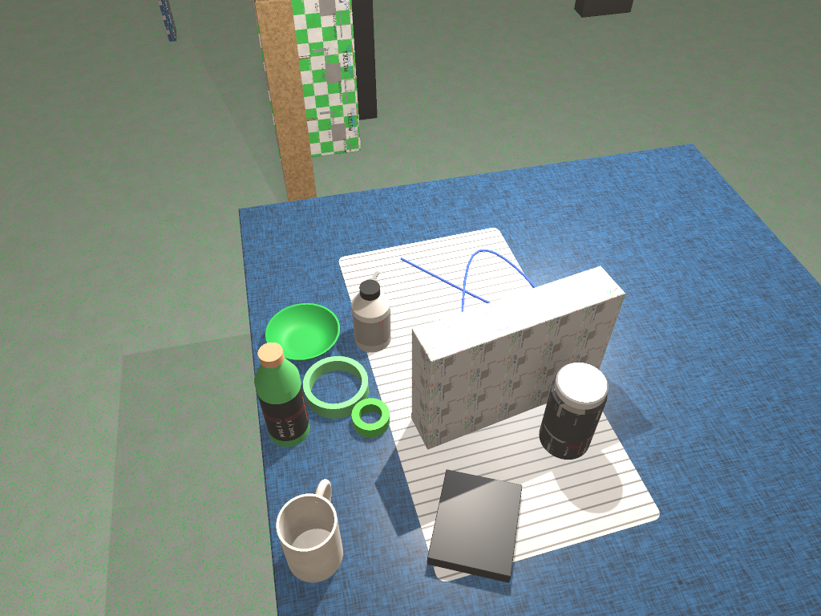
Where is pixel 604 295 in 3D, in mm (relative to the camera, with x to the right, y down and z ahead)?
(244, -16, 835)

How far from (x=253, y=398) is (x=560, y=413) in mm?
1369

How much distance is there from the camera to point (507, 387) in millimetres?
880

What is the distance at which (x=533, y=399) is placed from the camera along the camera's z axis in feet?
3.07

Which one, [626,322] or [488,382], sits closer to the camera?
[488,382]

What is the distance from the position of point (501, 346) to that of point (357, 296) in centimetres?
26.1

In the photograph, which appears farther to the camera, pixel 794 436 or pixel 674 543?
pixel 794 436

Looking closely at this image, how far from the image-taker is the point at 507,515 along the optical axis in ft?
2.71

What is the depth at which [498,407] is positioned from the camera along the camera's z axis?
91.0 cm

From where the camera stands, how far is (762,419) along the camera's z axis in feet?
3.10

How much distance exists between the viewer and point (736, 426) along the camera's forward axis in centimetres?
93.8

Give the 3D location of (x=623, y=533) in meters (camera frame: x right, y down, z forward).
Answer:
(0.267, 0.283, 0.832)

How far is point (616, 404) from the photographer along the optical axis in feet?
3.16

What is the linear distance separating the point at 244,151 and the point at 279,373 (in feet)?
7.47

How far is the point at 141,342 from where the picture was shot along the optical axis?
2.17 meters

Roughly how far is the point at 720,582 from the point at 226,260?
200.2 cm

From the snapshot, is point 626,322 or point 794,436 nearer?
point 794,436
